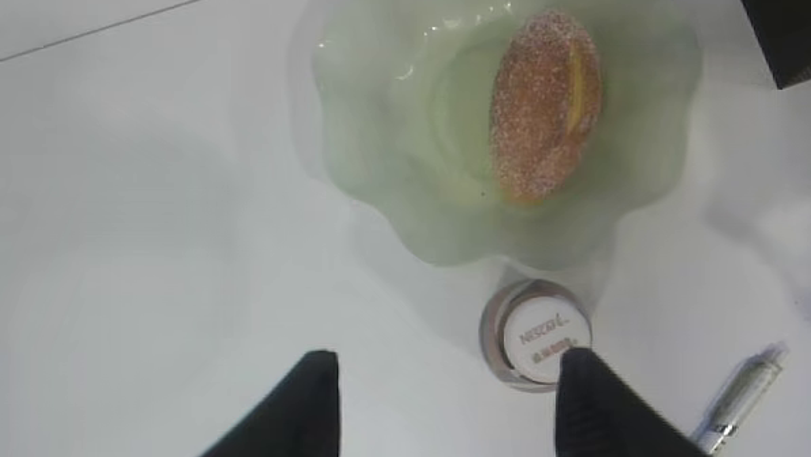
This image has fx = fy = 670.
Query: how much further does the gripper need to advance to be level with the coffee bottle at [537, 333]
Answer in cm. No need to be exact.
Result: For the fingertips to be even with the coffee bottle at [537, 333], the arm must advance 12 cm.
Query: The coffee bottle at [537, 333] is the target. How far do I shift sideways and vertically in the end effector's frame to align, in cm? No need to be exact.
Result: The sideways and vertical offset from the gripper's axis to the coffee bottle at [537, 333] is 3 cm right and 6 cm down.
